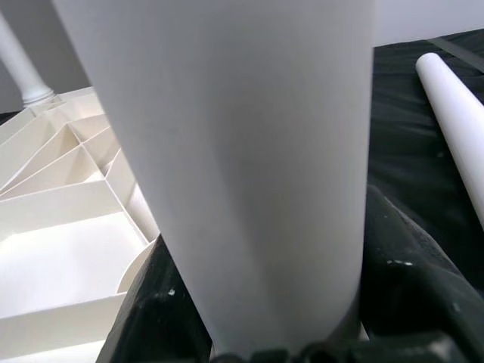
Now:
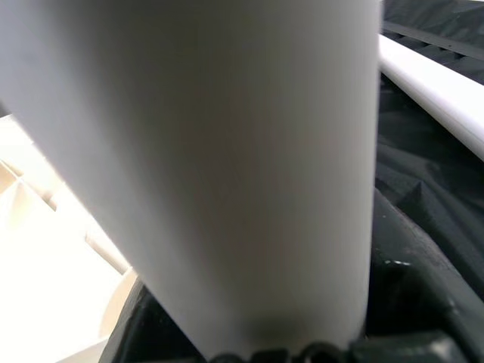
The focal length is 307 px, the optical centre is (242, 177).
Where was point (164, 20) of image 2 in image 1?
out of view
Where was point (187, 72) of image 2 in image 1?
out of view
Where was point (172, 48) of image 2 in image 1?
out of view
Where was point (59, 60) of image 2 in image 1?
out of view
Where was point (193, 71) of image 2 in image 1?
out of view
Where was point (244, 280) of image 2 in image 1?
out of view
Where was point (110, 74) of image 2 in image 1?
out of view
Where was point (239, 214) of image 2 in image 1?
out of view
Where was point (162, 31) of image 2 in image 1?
out of view
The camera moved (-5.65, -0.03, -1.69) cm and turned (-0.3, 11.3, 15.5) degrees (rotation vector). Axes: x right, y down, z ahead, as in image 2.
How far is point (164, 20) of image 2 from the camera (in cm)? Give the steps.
In image 1: out of view, so can't triangulate
Estimated depth ~ 4.0 cm
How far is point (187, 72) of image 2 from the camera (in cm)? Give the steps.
In image 1: out of view, so can't triangulate
Estimated depth ~ 4.4 cm
